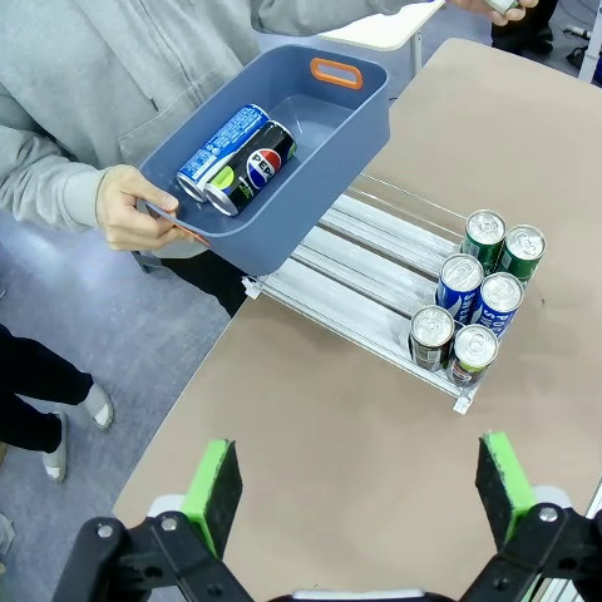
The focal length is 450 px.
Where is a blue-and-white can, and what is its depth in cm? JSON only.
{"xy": [501, 297], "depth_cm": 50.7}
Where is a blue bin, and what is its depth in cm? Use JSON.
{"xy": [322, 94], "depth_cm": 56.0}
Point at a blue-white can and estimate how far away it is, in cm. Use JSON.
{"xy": [220, 149], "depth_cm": 48.3}
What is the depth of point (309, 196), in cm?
45.1
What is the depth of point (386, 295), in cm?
67.1
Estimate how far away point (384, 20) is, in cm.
98.8
